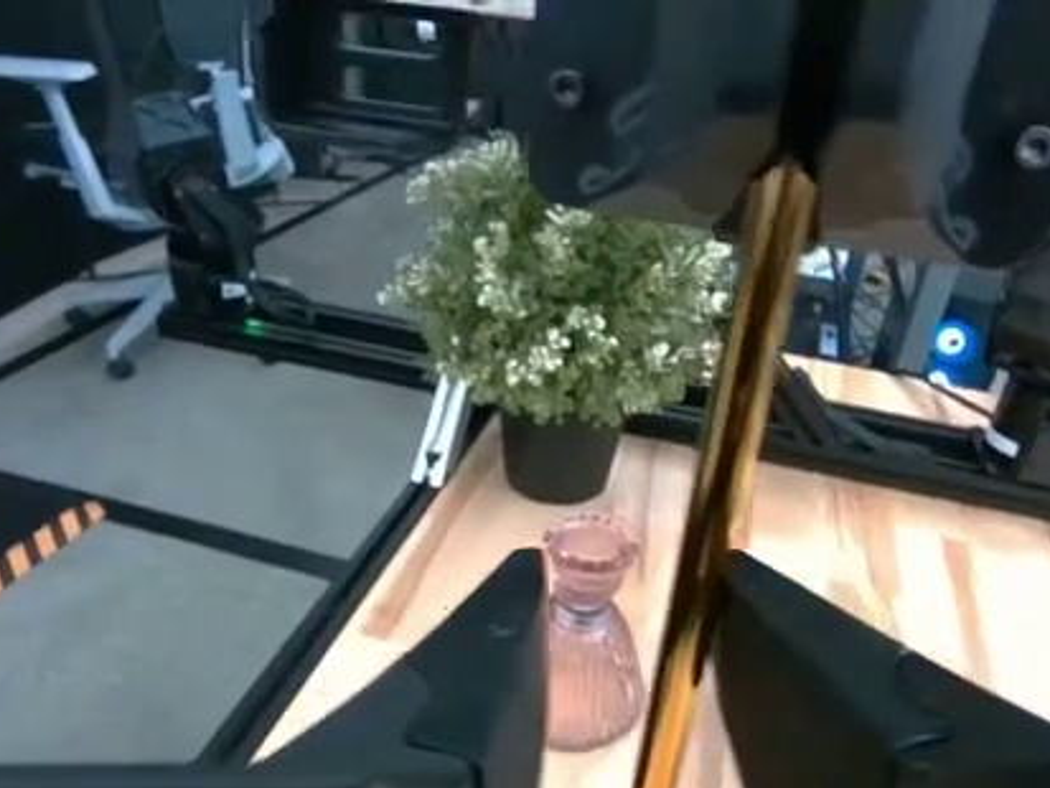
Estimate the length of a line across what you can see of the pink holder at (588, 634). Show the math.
Actual span ≈ 10.3 cm
Edges: (591, 509), (596, 745)
Span in the image = sqrt((596 - 591)^2 + (745 - 509)^2) = 236 px
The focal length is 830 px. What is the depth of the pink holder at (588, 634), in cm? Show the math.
Depth = focal length * actual span / span in the image = 830 * 10.3 / 236 = 36.2 cm
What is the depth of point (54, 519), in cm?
170.5
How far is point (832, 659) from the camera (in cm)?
7.4
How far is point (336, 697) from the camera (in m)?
0.363
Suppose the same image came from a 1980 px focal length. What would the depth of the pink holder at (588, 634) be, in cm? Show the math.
Depth = focal length * actual span / span in the image = 1980 * 10.3 / 236 = 86.4 cm
